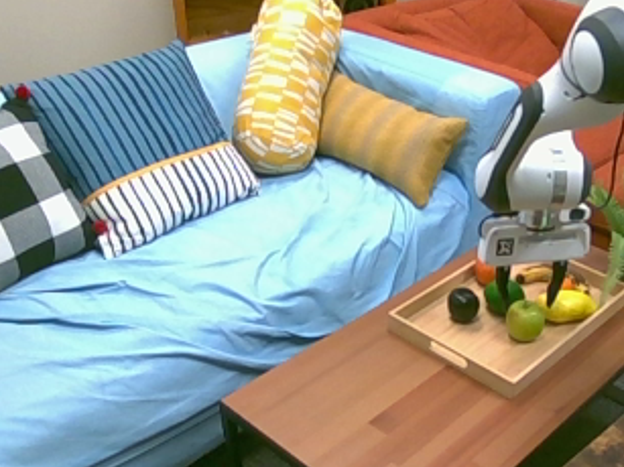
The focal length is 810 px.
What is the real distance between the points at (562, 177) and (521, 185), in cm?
6.4
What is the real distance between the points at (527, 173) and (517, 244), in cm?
19.5
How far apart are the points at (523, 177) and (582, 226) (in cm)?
23.2
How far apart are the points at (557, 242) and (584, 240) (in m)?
0.05
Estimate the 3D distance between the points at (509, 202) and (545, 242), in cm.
19.6
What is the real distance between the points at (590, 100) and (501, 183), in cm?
21.1
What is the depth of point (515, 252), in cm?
140.1
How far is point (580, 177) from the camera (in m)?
1.23
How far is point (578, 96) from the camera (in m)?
1.05
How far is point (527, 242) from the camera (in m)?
1.40
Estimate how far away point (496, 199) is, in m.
1.24
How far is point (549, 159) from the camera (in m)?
1.24
